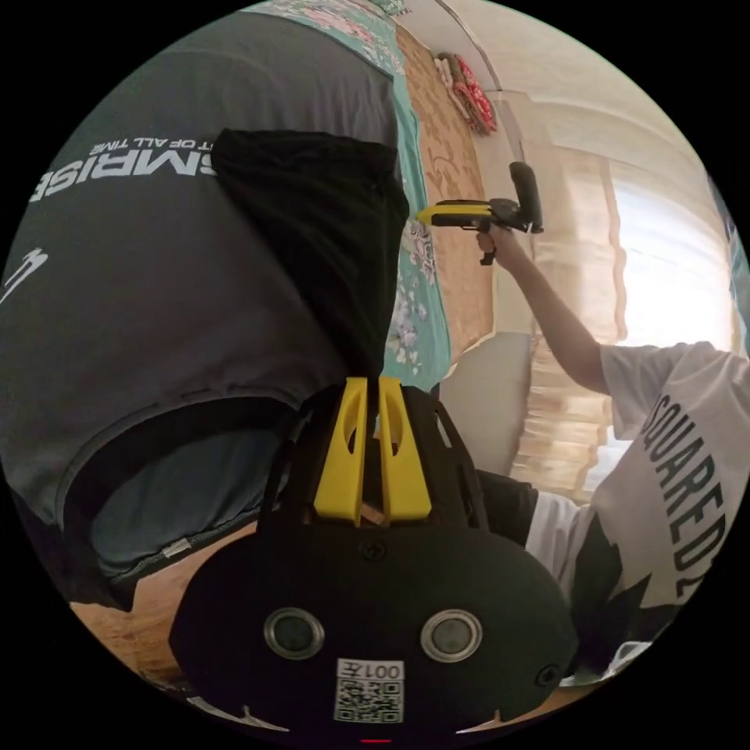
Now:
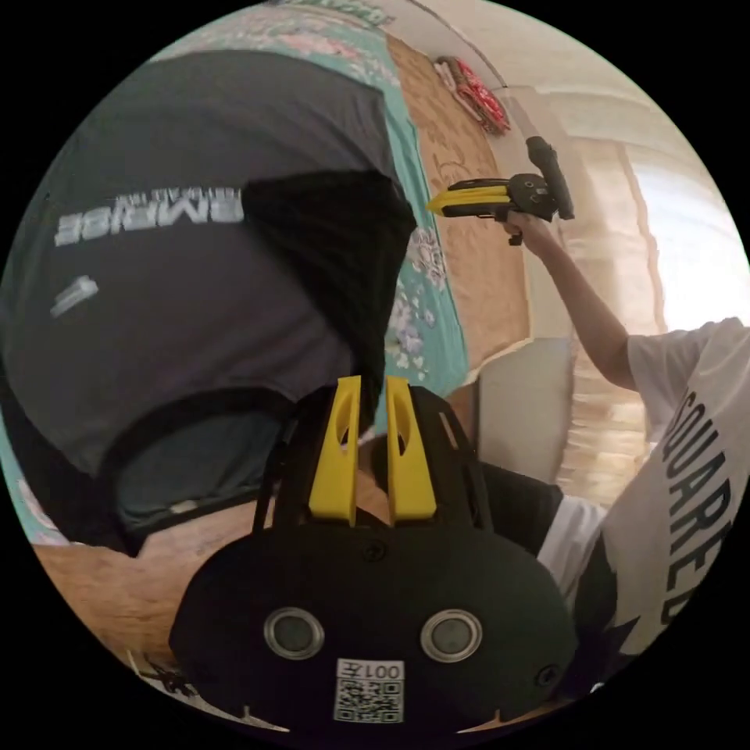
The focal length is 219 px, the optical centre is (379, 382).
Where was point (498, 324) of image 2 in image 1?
[470, 319]
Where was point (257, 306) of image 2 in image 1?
[260, 286]
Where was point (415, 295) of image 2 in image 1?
[411, 288]
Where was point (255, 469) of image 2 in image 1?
[258, 492]
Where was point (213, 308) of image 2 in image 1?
[203, 285]
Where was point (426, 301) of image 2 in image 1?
[420, 294]
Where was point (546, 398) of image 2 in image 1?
[504, 389]
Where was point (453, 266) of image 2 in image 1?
[440, 260]
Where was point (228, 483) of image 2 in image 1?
[227, 513]
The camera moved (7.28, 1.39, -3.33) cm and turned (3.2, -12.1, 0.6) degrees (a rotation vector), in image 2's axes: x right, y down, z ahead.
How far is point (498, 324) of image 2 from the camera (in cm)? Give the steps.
Match in image 1: (470, 319)
Lens distortion: too large to triangulate
Depth ~ 82.2 cm
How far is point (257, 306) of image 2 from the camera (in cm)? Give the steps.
Match in image 1: (260, 286)
Lens distortion: too large to triangulate
Depth ~ 22.3 cm
